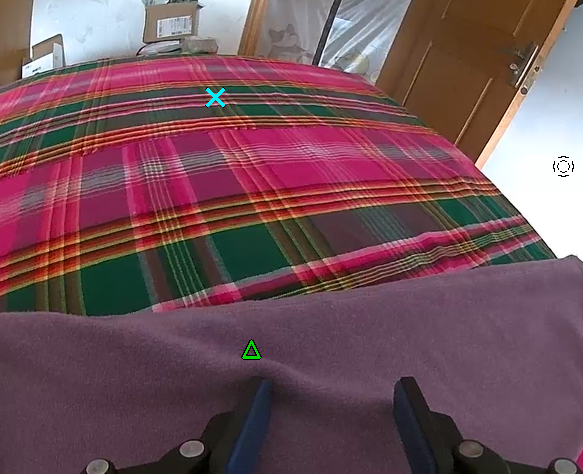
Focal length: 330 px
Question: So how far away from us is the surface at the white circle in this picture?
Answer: 91.7 centimetres

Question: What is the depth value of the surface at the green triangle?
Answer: 13.0 centimetres

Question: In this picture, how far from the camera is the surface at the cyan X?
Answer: 33.8 centimetres

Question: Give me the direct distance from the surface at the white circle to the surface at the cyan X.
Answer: 123.1 centimetres

